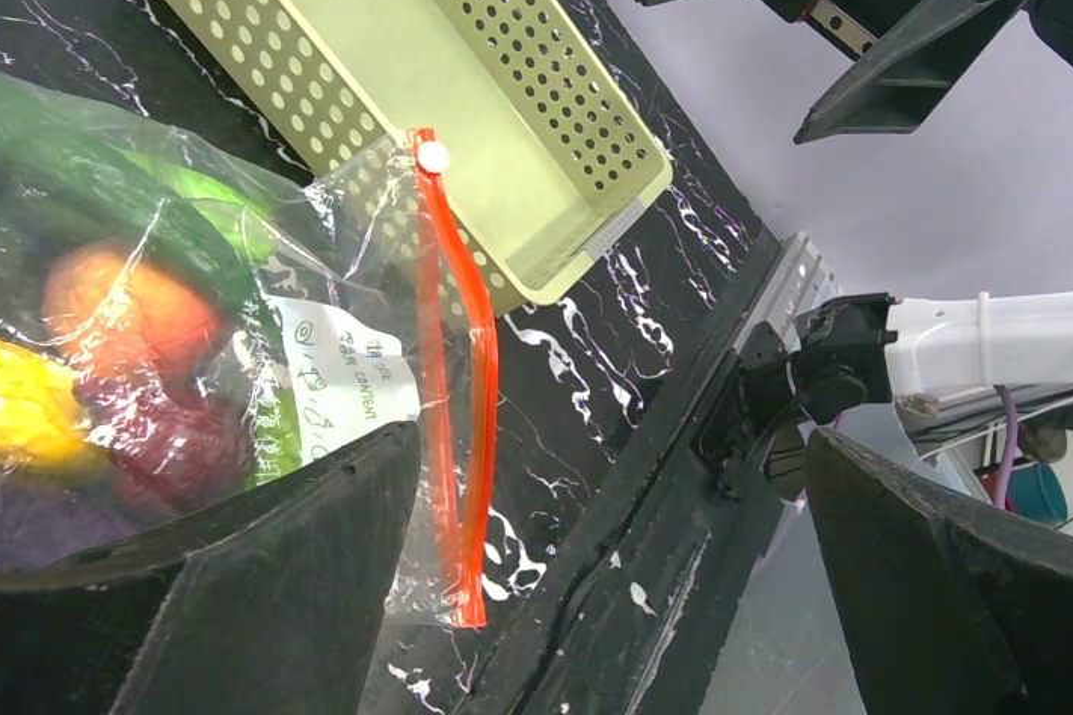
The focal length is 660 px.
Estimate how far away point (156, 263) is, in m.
0.24
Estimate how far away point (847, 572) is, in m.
0.12
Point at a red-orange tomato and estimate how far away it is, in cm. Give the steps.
Pixel: (130, 322)
Endpoints: (90, 373), (160, 271)
Size in pixels = sqrt((160 - 90)^2 + (373 - 271)^2) = 124 px
Physical size ≈ 4.4 cm
Depth = focal length * physical size / size in pixels = 660 * 4.4 / 124 = 23.4 cm
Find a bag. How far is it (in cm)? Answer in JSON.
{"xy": [242, 316], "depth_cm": 25.6}
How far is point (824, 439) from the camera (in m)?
0.14
